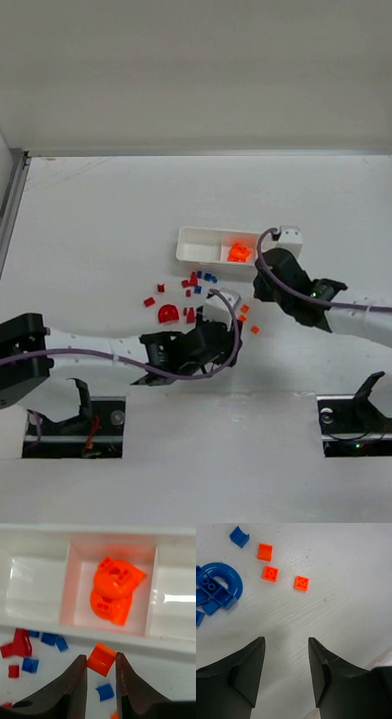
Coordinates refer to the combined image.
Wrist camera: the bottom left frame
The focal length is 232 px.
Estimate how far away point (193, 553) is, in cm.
20.9
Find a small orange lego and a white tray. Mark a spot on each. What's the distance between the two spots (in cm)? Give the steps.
Small orange lego: pixel (102, 658), depth ≈ 14.4 cm
White tray: pixel (115, 634), depth ≈ 19.1 cm
Gap across the image ≈ 1.7 cm
Depth gap = 19.1 - 14.4 = 4.7 cm
Total distance = √(gap across the image² + depth gap²) = √(1.7² + 4.7²) = 5.0 cm
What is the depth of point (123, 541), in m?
0.21
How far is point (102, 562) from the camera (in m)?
0.23
